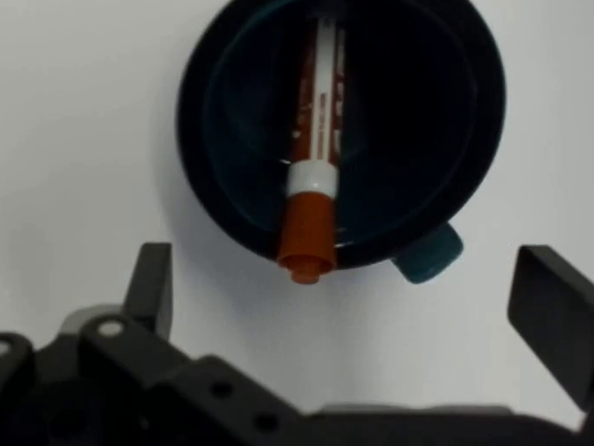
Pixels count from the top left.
**Question:** is the camera less than 4 inches away from the sharpie at [317, 142]
**Answer:** No.

**Question:** How far into the scene is the spot at pixel [568, 108], counting from the camera? A rough figure will do.
**Answer:** Around 12 inches.

**Question:** How far does the camera sit from the spot at pixel [329, 352]? A rough figure will do.
**Answer:** Around 13 inches.

**Question:** Estimate the camera's range to the spot at pixel [111, 270]. A rough figure will do.
**Answer:** Around 12 inches.

**Question:** What distance separates the spot at pixel [539, 256] from the camera? A rough figure will do.
**Answer:** Around 6 inches.

**Question:** Work out how far the spot at pixel [542, 7] is from the camera's viewpoint. A rough figure will do.
**Answer:** Around 11 inches.

**Question:** Based on this photo, what's the distance between the sharpie at [317, 142] and the spot at pixel [203, 102]? A rough figure will do.
**Answer:** Around 2 inches.

**Question:** Report the point-to-point distance between the spot at pixel [542, 7] and the spot at pixel [329, 352]. A rough figure will do.
**Answer:** Around 7 inches.

